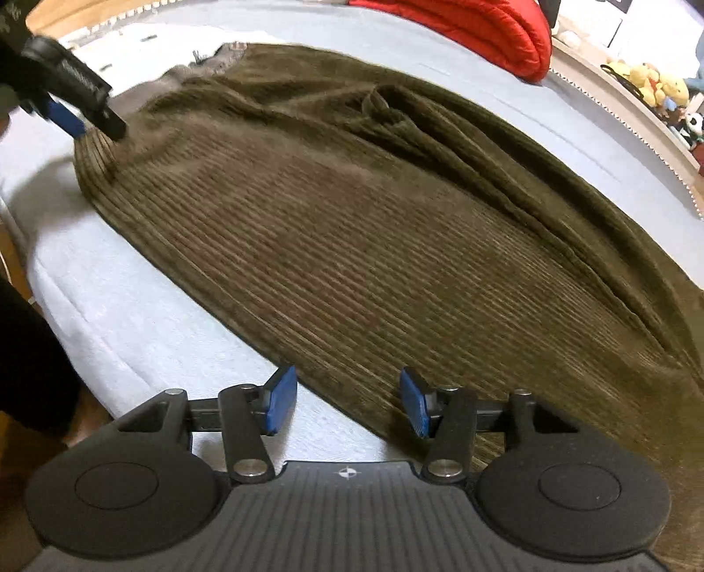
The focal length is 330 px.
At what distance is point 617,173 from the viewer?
1.814 ft

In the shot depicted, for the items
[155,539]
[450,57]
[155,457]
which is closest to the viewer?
[155,539]

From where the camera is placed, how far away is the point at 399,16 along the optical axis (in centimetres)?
69.2

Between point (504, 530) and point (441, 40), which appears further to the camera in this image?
point (441, 40)

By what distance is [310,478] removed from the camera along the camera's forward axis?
55 mm

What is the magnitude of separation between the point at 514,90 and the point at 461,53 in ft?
0.615

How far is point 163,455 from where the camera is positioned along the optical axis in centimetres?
5.5

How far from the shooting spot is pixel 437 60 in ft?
1.992

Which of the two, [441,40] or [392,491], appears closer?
[392,491]

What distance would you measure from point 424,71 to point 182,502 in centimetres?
72.8

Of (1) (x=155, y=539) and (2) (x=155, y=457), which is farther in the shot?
(2) (x=155, y=457)

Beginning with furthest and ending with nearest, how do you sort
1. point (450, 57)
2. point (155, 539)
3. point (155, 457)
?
point (450, 57), point (155, 457), point (155, 539)

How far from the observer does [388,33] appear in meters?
0.665

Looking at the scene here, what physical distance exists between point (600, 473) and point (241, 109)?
357 mm

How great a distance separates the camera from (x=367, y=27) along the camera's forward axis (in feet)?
2.197

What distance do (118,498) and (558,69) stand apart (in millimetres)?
1542

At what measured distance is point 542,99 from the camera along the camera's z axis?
65.9cm

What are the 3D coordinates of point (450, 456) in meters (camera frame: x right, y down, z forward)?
(0.021, 0.034, 0.061)

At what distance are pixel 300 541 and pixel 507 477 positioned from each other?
0.131ft

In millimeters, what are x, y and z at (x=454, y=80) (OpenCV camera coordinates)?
(217, -441, 555)

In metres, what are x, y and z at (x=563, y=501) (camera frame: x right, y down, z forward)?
(0.038, 0.037, 0.040)

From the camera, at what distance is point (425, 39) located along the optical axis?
684mm
